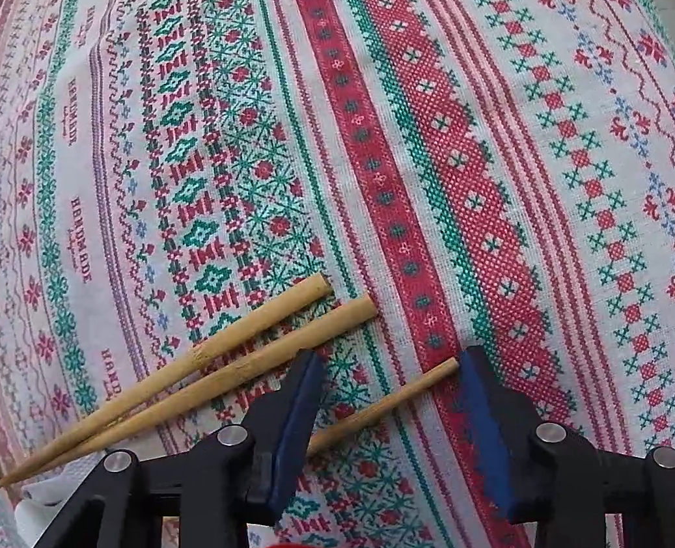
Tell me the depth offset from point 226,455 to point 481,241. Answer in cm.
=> 4.5
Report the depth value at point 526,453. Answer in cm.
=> 6.8
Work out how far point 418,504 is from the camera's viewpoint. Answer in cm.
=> 12.4
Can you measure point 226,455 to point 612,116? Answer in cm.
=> 15.5
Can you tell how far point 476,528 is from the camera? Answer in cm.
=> 11.8
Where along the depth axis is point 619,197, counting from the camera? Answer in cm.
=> 10.9
